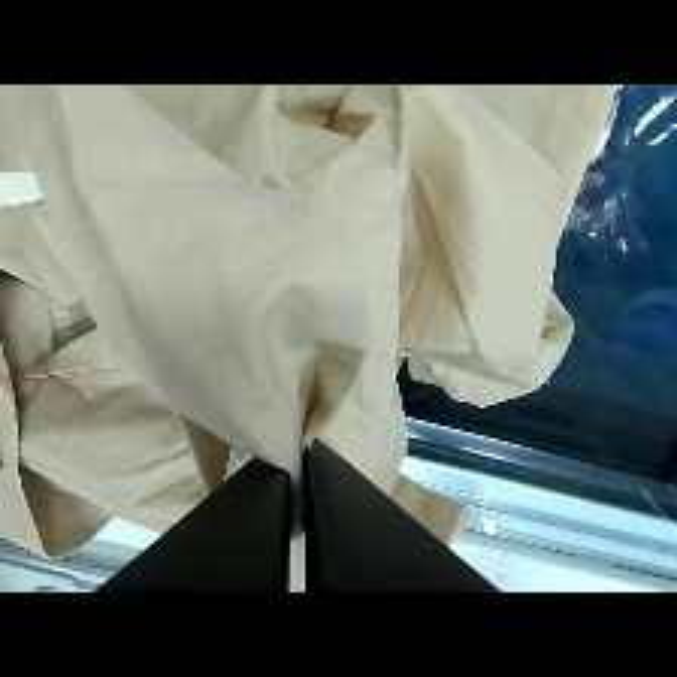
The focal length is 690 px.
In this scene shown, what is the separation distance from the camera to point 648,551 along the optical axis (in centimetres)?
43.3

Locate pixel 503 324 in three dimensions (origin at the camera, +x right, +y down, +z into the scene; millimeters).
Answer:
(101, -25, 336)

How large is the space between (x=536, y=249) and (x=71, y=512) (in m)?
0.312

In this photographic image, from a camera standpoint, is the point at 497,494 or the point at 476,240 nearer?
the point at 476,240

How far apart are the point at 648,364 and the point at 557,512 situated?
105 mm

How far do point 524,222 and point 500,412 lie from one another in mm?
133

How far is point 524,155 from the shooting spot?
322 millimetres

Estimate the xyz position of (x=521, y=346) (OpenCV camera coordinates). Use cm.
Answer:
(11.4, -1.5, 34.8)

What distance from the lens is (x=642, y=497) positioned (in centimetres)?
42.3

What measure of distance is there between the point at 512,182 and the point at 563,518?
22.2cm

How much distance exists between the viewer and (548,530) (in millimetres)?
434

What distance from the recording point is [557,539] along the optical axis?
0.436 meters

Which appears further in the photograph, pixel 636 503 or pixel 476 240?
pixel 636 503

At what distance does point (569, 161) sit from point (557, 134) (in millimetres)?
15

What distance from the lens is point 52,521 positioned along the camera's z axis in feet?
1.399

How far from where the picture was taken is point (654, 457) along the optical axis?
1.367 feet

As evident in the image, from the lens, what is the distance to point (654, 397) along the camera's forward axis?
0.404m

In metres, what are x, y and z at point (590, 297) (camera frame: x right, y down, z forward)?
(0.166, -0.044, 0.387)

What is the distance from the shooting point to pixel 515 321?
0.339 m

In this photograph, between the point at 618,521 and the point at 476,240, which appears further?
the point at 618,521

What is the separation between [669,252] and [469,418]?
0.140m
